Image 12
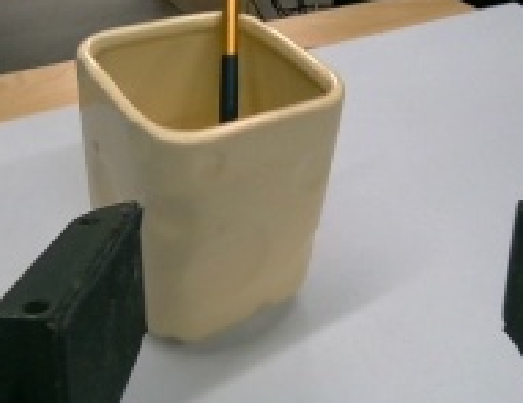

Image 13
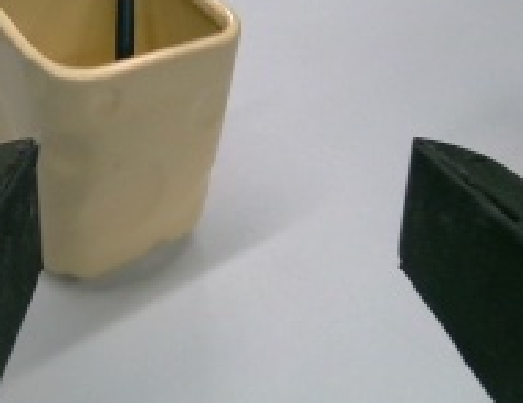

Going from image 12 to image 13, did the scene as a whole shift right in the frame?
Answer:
no
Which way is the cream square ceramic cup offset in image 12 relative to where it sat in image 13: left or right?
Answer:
right
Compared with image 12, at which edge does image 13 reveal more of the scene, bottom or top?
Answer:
bottom
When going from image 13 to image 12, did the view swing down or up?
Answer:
up
